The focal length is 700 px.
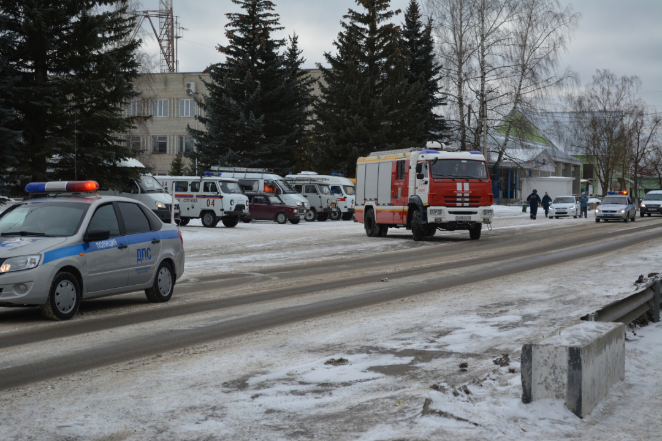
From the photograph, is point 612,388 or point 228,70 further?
point 228,70

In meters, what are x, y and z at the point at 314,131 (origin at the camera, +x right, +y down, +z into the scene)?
(-1.19, -6.32, 49.28)

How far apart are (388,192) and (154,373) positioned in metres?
18.8

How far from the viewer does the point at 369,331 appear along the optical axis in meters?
8.09

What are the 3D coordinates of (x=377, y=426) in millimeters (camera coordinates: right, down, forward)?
(314, 1380, 4652)

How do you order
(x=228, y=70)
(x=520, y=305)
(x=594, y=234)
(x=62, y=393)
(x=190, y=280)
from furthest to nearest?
1. (x=228, y=70)
2. (x=594, y=234)
3. (x=190, y=280)
4. (x=520, y=305)
5. (x=62, y=393)

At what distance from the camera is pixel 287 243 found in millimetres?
22172

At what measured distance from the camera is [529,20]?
156 ft

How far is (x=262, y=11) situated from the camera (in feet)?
153

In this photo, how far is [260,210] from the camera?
35.0 m

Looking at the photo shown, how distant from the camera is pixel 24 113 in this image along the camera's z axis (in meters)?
23.6

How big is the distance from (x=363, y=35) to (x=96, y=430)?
4519 cm

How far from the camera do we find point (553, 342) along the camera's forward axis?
4.93 metres

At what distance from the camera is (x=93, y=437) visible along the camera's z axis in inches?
175

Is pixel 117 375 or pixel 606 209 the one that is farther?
pixel 606 209

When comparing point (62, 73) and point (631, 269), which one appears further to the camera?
point (62, 73)

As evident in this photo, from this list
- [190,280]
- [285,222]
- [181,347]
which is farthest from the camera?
[285,222]

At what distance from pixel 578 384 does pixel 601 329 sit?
832 millimetres

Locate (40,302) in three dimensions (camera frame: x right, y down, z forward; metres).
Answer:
(-3.54, 1.00, 8.48)

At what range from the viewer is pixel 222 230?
28.0 meters

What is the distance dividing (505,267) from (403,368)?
944 centimetres

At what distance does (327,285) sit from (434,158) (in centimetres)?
1075

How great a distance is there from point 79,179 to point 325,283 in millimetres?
15261
